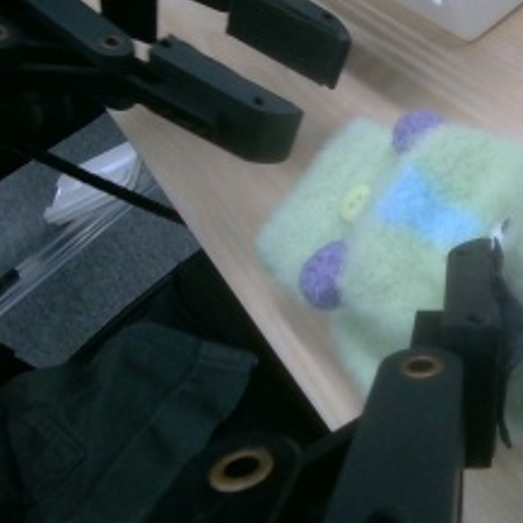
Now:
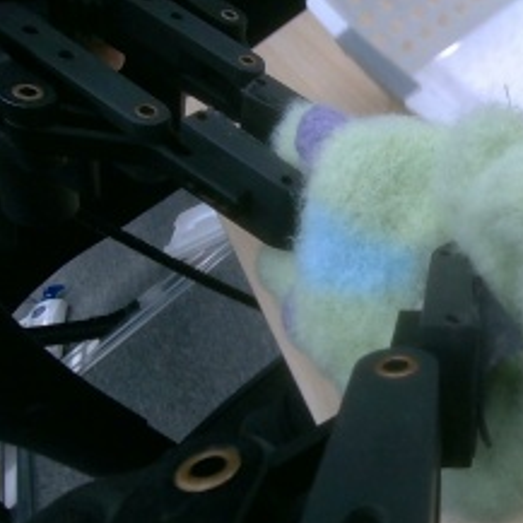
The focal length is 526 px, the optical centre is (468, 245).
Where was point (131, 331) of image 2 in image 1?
[9, 302]
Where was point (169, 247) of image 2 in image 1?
[52, 208]
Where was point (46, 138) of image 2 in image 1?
moved
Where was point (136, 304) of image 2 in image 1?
[14, 274]
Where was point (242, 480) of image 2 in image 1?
on the gripper
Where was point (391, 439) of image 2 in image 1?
on the gripper
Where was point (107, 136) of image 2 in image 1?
moved
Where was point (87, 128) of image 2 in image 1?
moved
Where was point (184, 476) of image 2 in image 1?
on the gripper
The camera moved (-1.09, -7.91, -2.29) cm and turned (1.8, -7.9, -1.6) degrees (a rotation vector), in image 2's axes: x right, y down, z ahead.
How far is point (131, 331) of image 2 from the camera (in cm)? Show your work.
Same point in image 1: (9, 302)
Lens distortion: too large to triangulate
Depth ≈ 133.3 cm
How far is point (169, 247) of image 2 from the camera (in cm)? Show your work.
Same point in image 1: (52, 208)
Lens distortion: too large to triangulate
Depth ≈ 139.5 cm
